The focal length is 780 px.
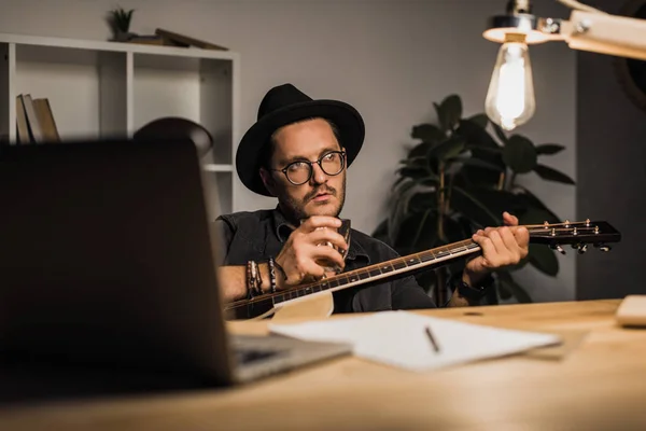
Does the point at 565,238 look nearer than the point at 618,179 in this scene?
Yes

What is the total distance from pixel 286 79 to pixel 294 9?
322mm

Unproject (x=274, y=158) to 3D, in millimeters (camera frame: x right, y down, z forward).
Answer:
(-138, -159, 2199)

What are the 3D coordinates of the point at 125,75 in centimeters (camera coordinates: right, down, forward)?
(-73, -51, 288)

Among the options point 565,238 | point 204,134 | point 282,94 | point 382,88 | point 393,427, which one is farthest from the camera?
point 382,88

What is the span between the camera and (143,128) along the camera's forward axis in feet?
10.4

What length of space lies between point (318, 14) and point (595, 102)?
4.89 ft

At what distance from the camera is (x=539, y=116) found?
4012mm

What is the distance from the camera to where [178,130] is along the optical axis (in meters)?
3.09

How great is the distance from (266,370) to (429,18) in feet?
11.1

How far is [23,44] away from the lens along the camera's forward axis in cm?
272

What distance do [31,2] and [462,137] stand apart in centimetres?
180

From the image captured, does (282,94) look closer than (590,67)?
Yes

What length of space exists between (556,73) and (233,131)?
6.35ft

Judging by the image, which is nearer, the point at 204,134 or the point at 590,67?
the point at 204,134

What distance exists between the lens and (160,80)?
3236 millimetres

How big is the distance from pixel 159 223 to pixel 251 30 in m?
2.94

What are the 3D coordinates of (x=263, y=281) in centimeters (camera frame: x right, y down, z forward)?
(-13, 15, 174)

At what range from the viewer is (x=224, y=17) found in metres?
3.37

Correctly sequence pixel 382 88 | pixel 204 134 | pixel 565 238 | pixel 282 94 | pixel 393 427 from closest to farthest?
pixel 393 427
pixel 565 238
pixel 282 94
pixel 204 134
pixel 382 88

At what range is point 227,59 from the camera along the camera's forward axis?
3.01 m

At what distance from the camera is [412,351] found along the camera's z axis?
71 centimetres

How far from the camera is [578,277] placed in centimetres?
408
